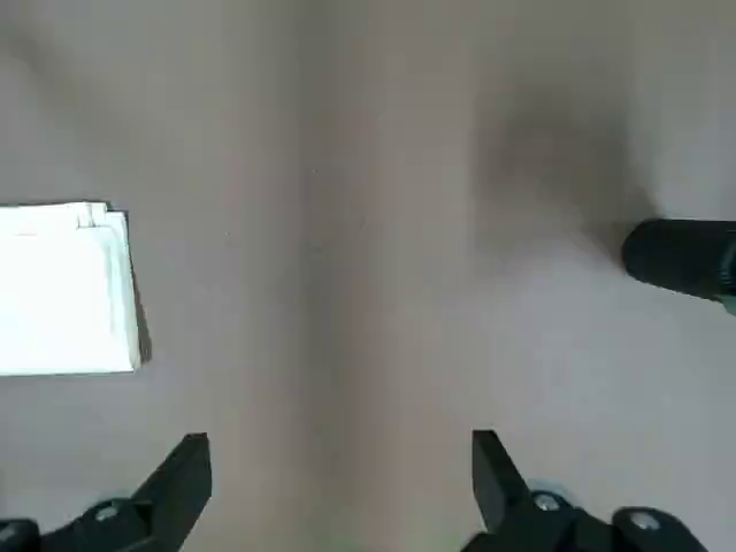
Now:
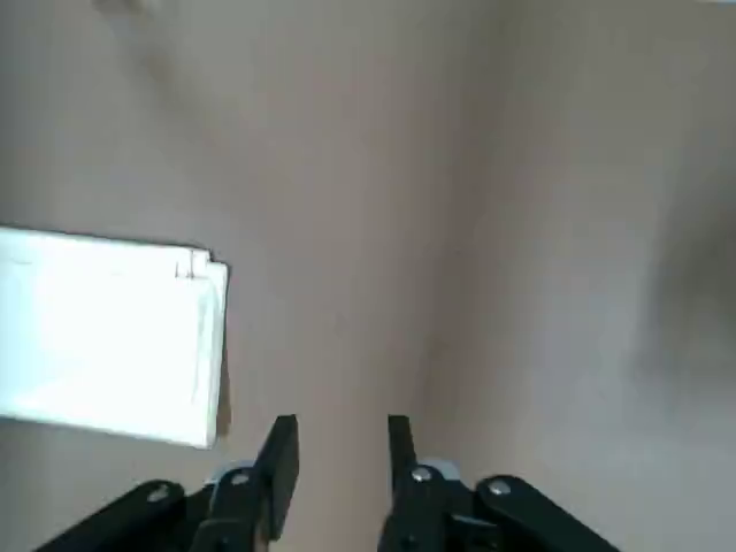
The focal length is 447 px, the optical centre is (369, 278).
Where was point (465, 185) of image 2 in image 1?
[310, 111]
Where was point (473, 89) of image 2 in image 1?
[303, 28]
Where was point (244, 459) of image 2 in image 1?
[168, 377]
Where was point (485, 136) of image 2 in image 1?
[320, 67]
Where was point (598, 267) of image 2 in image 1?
[429, 164]
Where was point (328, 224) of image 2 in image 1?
[203, 161]
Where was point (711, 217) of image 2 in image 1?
[507, 111]
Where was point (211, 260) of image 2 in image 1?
[108, 210]
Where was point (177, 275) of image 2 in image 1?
[79, 226]
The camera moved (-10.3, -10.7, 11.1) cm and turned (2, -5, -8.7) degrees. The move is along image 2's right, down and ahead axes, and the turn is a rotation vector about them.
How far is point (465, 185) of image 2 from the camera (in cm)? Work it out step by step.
Same point in image 1: (310, 111)
Lens distortion: small
With the camera's turn undone = (310, 111) rotated by (-2, 5, 8.7) degrees = (374, 125)
Disparity in x = 374 - 465 = -91 px
Pixels from centre = 374 - 369 = 5 px
Depth = (focal length * move right - pixels from centre * move ahead) / disparity = (447 * (-10.3) - 5 * 11.1) / (-91) = (-4604.1 - 55.5) / (-91) = -4659.6 / (-91) = 51.2 cm
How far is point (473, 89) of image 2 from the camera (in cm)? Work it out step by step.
Same point in image 1: (303, 28)
Lens distortion: small
With the camera's turn undone = (303, 28) rotated by (-2, 5, 8.7) degrees = (380, 45)
Disparity in x = 380 - 473 = -93 px
Pixels from centre = 380 - 369 = 11 px
Depth = (focal length * move right - pixels from centre * move ahead) / disparity = (447 * (-10.3) - 11 * 11.1) / (-93) = (-4604.1 - 122.1) / (-93) = -4726.2 / (-93) = 50.8 cm
